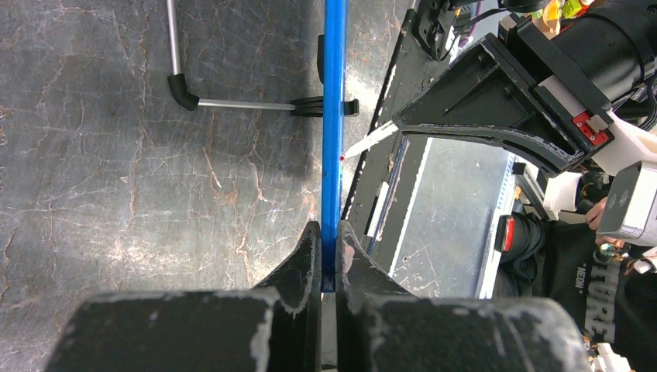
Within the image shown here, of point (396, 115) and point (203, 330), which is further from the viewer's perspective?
point (396, 115)

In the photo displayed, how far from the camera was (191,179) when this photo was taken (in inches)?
9.52

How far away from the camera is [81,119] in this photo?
0.19 metres

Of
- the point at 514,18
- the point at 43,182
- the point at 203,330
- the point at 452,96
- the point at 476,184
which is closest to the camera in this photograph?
the point at 203,330

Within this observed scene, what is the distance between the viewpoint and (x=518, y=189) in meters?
0.82

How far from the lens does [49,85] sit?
0.587 ft

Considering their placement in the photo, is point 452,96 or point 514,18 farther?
point 452,96

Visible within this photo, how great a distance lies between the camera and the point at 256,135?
275 mm

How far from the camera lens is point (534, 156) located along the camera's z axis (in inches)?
9.04

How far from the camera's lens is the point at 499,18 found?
590 mm

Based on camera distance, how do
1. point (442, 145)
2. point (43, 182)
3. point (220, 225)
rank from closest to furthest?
point (43, 182)
point (220, 225)
point (442, 145)

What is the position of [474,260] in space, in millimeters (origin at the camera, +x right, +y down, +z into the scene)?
(282, 146, 668)

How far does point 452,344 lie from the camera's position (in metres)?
0.03

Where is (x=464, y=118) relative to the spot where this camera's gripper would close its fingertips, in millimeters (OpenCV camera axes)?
(94, -66, 85)

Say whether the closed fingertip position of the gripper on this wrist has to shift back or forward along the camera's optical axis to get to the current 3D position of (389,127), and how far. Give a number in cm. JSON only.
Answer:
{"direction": "forward", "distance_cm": 11.6}

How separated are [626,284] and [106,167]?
3.573ft

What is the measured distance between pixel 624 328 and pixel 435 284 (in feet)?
2.02

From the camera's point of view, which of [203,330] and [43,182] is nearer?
[203,330]

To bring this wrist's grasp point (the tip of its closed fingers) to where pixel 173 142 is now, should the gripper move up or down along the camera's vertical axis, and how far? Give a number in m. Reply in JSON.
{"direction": "up", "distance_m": 0.049}

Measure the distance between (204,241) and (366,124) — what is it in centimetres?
21.1

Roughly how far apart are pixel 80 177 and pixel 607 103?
0.30 m

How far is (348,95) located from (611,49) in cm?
21.4

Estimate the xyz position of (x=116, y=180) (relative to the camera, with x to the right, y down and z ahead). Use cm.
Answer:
(-13.6, -0.4, 20.8)

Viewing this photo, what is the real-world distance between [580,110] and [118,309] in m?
0.23

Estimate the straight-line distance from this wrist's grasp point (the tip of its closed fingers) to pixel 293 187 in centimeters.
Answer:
16.7

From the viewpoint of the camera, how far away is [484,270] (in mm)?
700

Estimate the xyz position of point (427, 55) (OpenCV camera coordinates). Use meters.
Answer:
(0.124, -0.175, 0.443)
